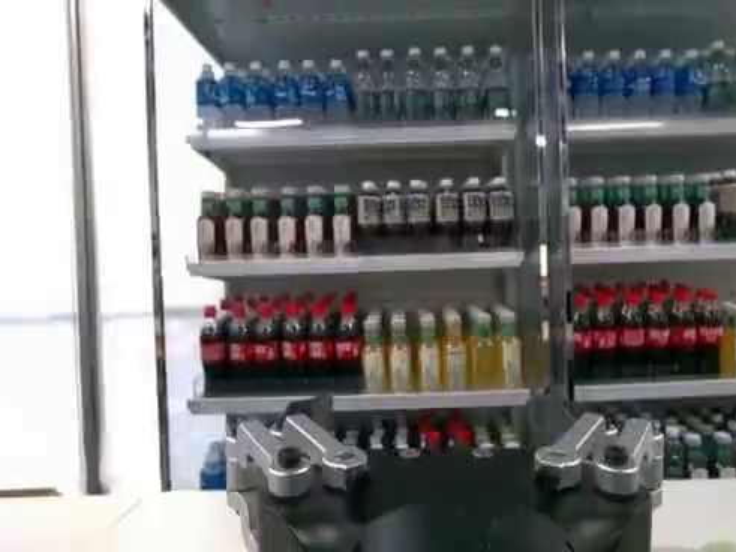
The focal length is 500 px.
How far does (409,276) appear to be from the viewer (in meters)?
1.588

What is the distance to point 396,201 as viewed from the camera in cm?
133.5

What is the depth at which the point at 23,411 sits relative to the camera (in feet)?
6.561

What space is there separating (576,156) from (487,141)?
0.335 meters

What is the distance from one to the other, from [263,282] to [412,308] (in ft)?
1.616

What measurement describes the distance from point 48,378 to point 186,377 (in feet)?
1.971

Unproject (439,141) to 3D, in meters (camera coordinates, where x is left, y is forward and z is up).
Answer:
(-0.196, 1.329, 0.362)

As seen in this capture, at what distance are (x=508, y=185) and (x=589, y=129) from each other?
260 mm

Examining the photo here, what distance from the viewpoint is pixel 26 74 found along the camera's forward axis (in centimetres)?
198.5

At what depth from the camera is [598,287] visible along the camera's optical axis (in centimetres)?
148.5

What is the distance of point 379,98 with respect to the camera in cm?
136.1

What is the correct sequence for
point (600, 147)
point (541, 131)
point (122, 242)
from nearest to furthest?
1. point (541, 131)
2. point (600, 147)
3. point (122, 242)

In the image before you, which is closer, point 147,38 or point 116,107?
point 147,38

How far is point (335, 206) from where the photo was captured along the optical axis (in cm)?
135.4

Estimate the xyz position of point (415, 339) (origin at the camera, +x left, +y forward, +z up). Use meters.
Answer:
(-0.133, 1.342, -0.174)

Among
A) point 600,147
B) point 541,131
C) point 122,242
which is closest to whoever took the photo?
point 541,131

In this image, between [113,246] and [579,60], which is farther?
[113,246]

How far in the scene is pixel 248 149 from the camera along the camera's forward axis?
55.14 inches

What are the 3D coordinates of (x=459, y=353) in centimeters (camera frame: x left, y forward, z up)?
(-24.4, 129.3, -20.4)

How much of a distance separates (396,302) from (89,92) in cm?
146.3

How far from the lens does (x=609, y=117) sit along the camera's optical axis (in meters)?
1.355

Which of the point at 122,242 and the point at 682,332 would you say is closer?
the point at 682,332

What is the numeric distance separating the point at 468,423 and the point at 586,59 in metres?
1.091
